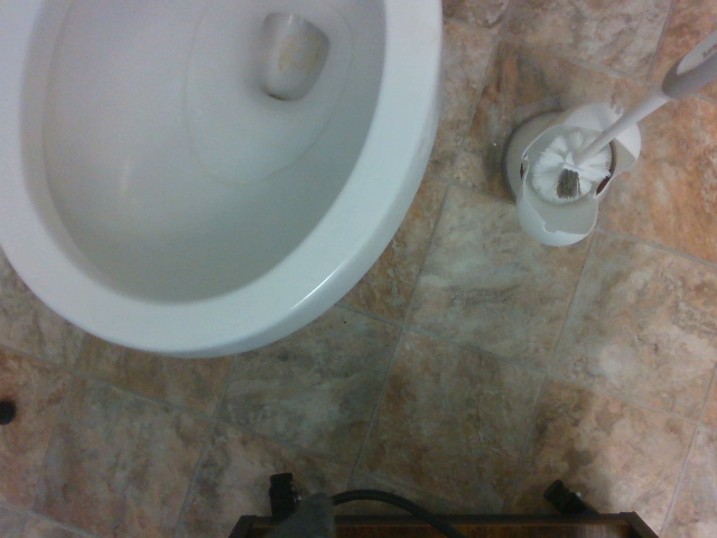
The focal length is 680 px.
Which is closest to the camera between pixel <174, 40> and pixel <310, 239>?

Pixel <310, 239>

Which is closest to the camera between pixel <104, 161> and pixel <337, 42>?

Pixel <104, 161>

Which is closest to the camera between pixel <271, 359> and pixel <239, 94>?

Pixel <239, 94>

